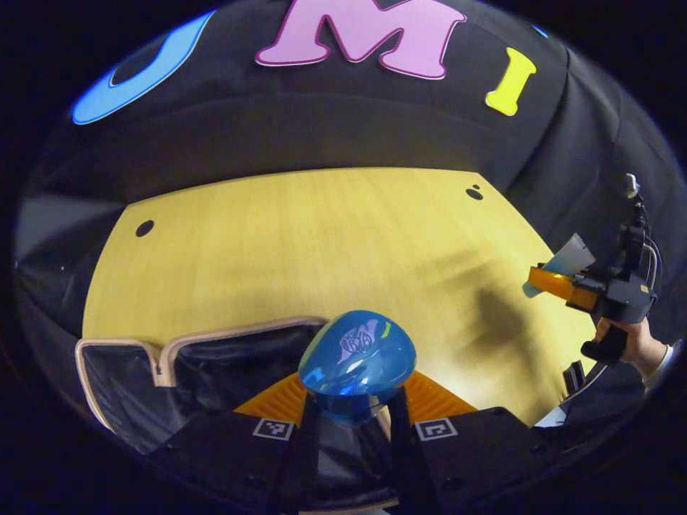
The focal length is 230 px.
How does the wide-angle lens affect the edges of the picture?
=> The edges are curved and fade into a dark, rounded border.
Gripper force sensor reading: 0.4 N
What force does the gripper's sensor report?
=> 0.4 N
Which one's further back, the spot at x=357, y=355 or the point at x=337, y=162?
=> the point at x=337, y=162
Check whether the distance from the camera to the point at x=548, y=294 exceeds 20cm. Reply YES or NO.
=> YES
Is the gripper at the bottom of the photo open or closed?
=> Closed around an object
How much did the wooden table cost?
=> The photo can't show what the table cost, so I can't tell.
